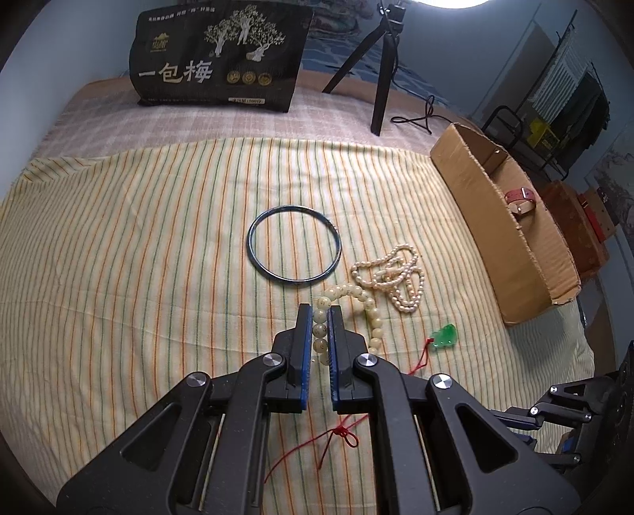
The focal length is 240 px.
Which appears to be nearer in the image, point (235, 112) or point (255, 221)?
point (255, 221)

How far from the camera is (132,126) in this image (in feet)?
0.668

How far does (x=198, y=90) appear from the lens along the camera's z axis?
232 millimetres

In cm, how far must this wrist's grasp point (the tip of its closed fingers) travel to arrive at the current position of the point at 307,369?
5.3

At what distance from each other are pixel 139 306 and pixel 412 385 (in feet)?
0.519

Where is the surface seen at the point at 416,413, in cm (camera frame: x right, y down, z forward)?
(3.3, 5.5, 6.3)

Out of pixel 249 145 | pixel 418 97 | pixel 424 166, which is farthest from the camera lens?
pixel 418 97

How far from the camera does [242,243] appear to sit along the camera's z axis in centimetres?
17.0

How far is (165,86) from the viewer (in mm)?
217

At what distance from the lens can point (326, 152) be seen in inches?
9.64

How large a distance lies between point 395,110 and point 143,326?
473 millimetres

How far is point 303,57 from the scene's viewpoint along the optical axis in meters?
0.504

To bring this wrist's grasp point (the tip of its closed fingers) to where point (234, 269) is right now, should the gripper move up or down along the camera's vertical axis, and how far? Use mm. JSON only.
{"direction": "up", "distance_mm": 21}

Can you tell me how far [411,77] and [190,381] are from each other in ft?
3.363

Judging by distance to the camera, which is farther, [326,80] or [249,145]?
[326,80]

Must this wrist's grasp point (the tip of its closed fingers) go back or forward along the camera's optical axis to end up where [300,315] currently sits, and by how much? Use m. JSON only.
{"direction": "back", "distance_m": 0.021}

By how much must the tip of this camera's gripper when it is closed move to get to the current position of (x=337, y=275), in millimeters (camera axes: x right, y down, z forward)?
(15, -16, 45)

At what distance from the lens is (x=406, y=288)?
0.183m

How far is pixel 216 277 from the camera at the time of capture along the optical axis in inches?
5.96

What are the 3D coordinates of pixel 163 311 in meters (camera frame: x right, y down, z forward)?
(-0.098, 0.039, 0.130)

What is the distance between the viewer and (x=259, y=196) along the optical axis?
194mm

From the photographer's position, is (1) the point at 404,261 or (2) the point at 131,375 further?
(1) the point at 404,261

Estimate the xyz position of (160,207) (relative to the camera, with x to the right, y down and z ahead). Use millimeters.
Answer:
(-126, -34, 164)

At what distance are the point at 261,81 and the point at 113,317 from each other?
28.4cm

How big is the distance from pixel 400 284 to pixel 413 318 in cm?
2.9

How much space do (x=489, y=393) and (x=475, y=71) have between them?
2188 mm

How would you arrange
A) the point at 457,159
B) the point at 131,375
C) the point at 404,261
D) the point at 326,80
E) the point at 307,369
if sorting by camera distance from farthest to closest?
the point at 326,80 > the point at 457,159 > the point at 404,261 > the point at 131,375 > the point at 307,369
